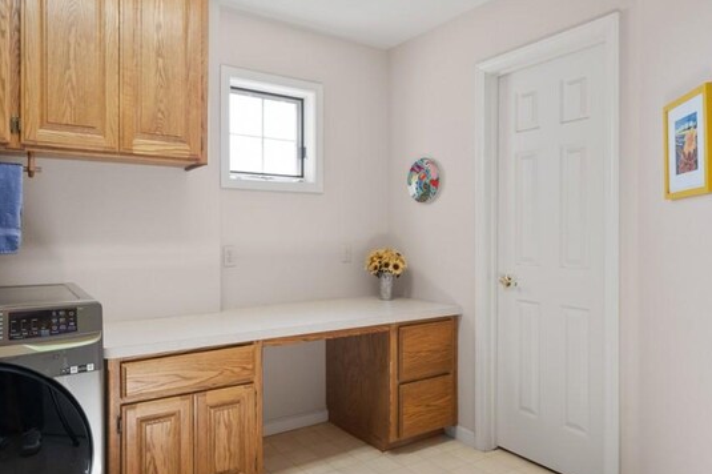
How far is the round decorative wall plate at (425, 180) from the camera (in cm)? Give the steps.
Edges: (423, 157), (423, 203)
Physical size ≈ 28.8 cm
Size in pixels = 203 − 157 = 46 px
Focal length ≈ 500 px
Distance from the camera = focal length × physical size ÷ size in pixels = 500 × 28.8 ÷ 46 = 313.0 cm
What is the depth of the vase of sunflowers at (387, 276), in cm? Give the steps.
Edges: (386, 247), (386, 300)
Physical size ≈ 32.8 cm
Size in pixels = 300 − 247 = 53 px
Distance from the camera = focal length × physical size ÷ size in pixels = 500 × 32.8 ÷ 53 = 309.4 cm
